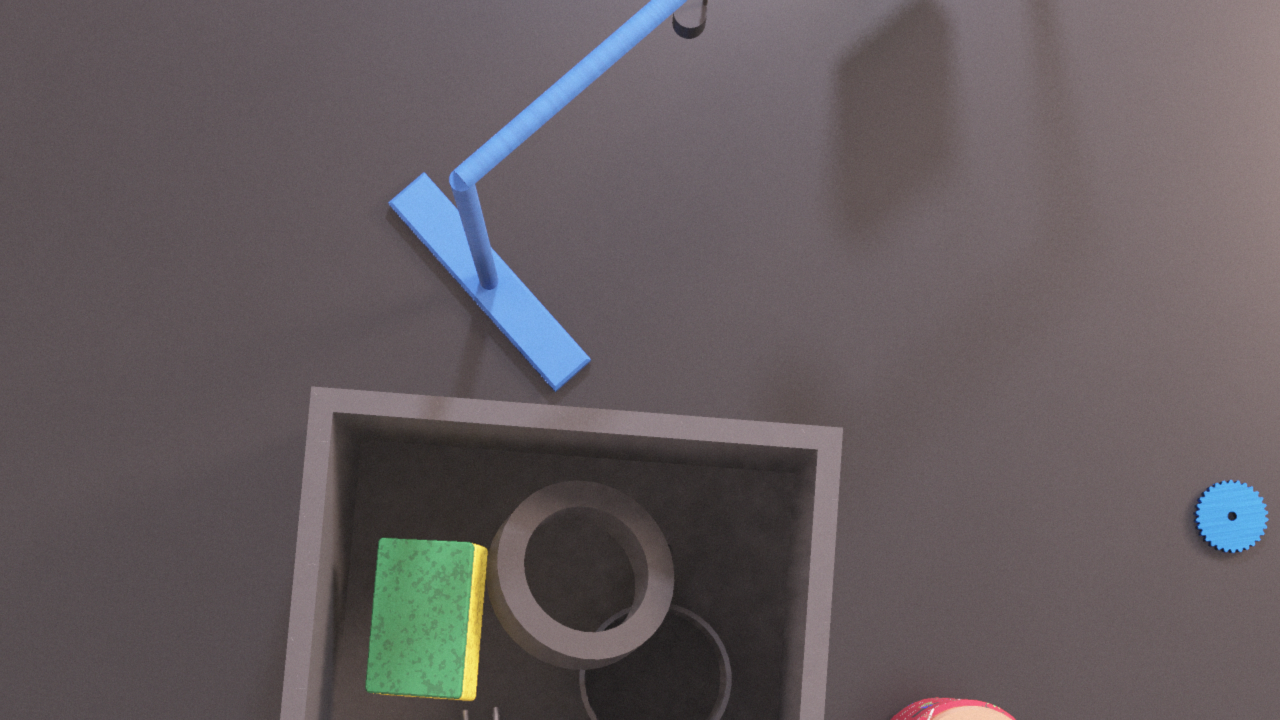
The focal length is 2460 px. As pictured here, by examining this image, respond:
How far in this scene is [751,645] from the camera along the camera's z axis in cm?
153.5

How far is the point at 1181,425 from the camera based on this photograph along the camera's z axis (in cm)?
156.0

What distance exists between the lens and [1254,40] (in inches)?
62.70

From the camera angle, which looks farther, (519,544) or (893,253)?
(893,253)

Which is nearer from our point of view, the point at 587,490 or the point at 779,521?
the point at 587,490

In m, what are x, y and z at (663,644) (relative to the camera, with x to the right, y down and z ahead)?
(0.015, 0.177, 1.530)

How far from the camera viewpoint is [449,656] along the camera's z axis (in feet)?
4.59

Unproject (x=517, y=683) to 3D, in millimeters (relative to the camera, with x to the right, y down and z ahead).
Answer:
(-76, 201, 1530)

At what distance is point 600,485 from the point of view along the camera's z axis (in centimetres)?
144.9

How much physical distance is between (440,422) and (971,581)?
14.55 inches

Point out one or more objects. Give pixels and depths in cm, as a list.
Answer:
- sponge (426, 619): 140.7 cm
- gear (1242, 512): 154.6 cm

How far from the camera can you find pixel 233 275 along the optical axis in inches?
61.48

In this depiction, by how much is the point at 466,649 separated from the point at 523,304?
0.816 feet

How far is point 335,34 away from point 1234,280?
597 millimetres

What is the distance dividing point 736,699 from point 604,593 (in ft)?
0.34

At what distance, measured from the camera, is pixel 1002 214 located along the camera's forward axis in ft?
5.17

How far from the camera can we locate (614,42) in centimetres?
123.7

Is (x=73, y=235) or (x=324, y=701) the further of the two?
(x=73, y=235)
